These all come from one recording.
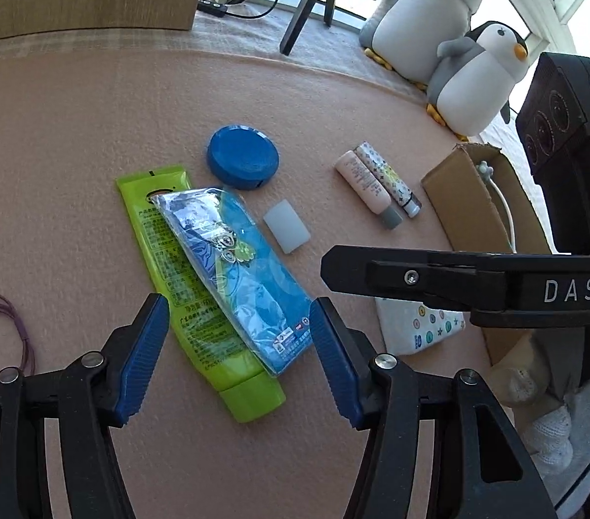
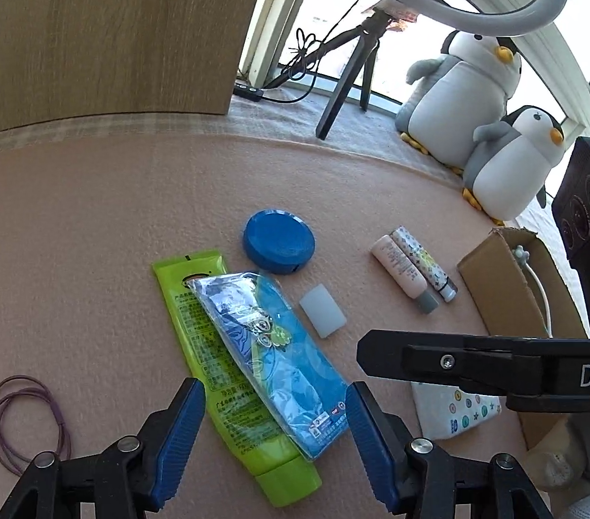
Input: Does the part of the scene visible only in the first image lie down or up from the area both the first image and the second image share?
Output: down
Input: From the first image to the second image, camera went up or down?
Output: up
